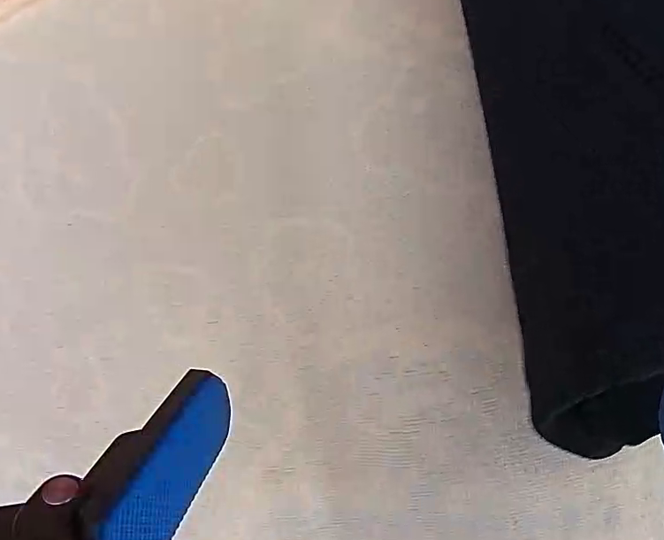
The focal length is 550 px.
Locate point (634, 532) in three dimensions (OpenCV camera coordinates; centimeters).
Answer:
(10.6, 10.2, 16.4)

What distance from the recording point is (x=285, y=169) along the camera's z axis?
8.43 inches

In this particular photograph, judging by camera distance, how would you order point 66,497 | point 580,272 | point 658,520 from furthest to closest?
point 658,520 → point 580,272 → point 66,497

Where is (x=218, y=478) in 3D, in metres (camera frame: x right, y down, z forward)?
(-0.049, 0.084, 0.208)

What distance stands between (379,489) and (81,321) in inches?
5.55

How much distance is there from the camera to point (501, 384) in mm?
190

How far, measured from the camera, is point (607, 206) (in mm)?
113

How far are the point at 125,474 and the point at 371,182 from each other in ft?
0.489

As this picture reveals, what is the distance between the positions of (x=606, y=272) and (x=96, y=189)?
0.205 meters

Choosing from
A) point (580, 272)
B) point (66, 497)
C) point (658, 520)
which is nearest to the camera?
point (66, 497)

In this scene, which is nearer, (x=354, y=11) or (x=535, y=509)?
(x=535, y=509)

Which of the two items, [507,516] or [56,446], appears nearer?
[507,516]

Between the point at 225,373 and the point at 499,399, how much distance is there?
4.13 inches

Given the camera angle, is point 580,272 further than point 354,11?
No

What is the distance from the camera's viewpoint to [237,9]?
0.740 feet

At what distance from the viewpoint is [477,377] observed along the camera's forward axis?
192mm

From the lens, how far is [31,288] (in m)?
0.225

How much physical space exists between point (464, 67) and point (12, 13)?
25.0cm

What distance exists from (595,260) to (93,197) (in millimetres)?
203

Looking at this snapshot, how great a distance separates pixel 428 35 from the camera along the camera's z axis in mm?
204

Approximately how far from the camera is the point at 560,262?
0.396 ft

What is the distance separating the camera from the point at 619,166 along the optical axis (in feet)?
0.367

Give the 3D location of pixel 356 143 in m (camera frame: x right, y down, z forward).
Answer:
(0.009, -0.049, 0.208)
